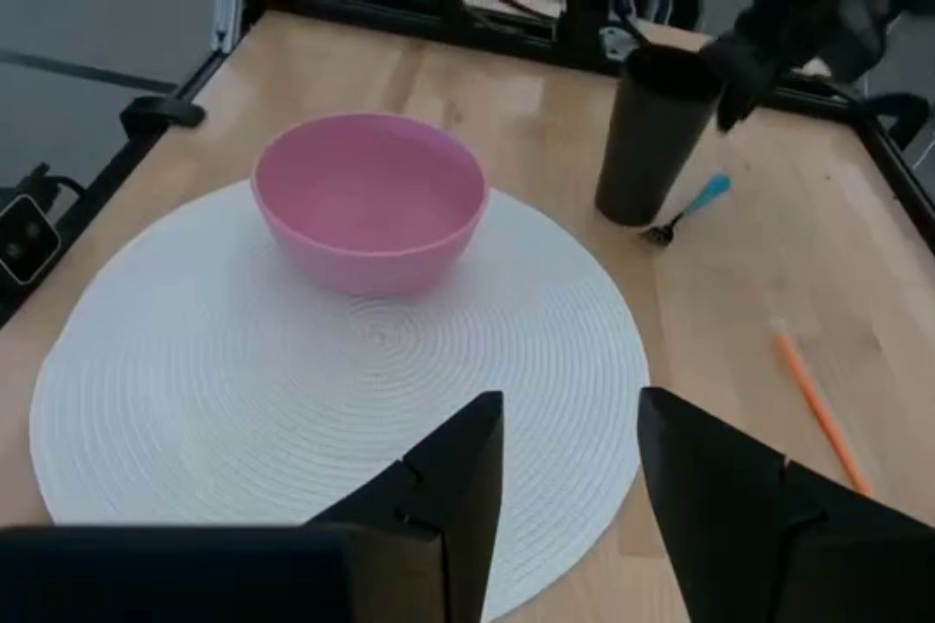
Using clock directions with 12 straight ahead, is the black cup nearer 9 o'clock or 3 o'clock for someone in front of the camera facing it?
9 o'clock
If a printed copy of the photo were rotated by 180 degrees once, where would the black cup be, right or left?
Left
